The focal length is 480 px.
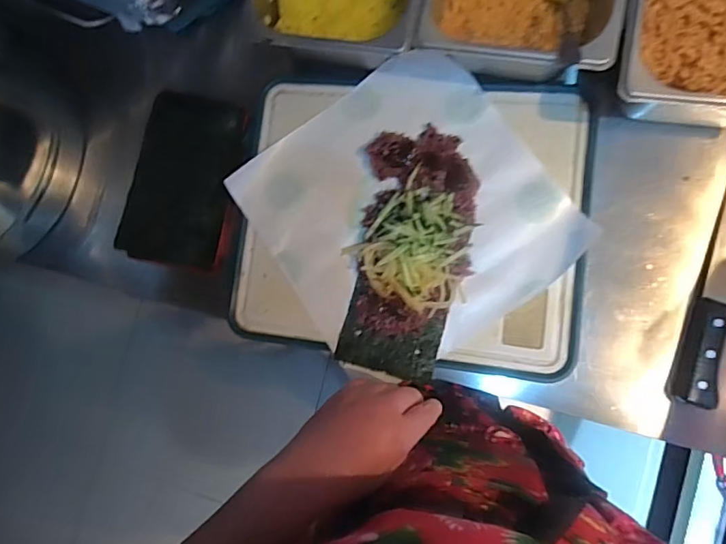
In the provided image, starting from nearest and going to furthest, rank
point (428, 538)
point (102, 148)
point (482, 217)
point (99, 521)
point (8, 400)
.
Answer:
1. point (428, 538)
2. point (482, 217)
3. point (102, 148)
4. point (8, 400)
5. point (99, 521)

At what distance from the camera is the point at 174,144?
0.53m

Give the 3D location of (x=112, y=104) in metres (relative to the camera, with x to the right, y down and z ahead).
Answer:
(-0.334, -0.224, 0.618)

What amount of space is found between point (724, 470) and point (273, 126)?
1.10 m

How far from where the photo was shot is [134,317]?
4.397 feet

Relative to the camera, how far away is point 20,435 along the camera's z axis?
3.893 ft

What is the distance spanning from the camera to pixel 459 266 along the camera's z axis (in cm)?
50.2

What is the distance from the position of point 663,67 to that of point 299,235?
1.230 ft

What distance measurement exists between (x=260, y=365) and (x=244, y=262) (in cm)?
97.9

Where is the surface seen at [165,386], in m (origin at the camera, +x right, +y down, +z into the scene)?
(-0.604, 0.351, 1.426)

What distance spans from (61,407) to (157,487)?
0.38m

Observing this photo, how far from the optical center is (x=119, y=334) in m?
1.33

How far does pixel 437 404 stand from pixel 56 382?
1.25 m

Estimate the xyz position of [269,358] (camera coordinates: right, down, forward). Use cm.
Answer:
(-29.0, 27.0, 147.3)

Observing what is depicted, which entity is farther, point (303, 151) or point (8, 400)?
point (8, 400)

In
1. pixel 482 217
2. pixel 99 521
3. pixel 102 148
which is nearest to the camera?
pixel 482 217

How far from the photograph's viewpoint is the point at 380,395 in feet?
1.29

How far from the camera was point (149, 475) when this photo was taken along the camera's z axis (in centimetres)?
137.9

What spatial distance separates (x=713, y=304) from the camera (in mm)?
495

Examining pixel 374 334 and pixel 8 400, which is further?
pixel 8 400

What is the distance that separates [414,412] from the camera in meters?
0.39

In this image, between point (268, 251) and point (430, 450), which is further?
point (268, 251)

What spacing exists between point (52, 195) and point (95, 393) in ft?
3.18
